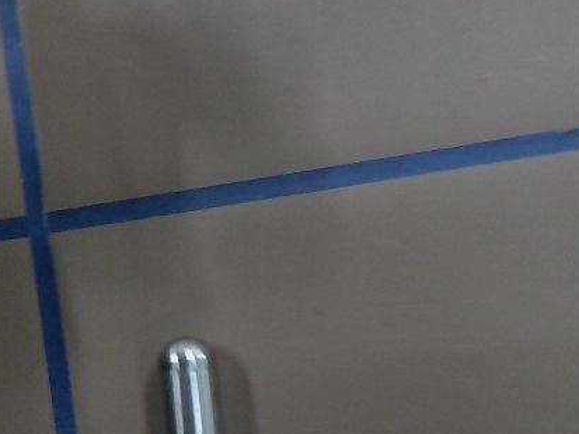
Relative to the camera, the spot at x=435, y=122 sits at a depth of twenty-eight centimetres.
From where the picture was taken, the spot at x=108, y=342 is about twenty-nine centimetres away.
Judging by eye, the spot at x=46, y=381 is twenty-nine centimetres from the camera.
From the lens, the spot at x=468, y=136 is about twenty-eight centimetres away.
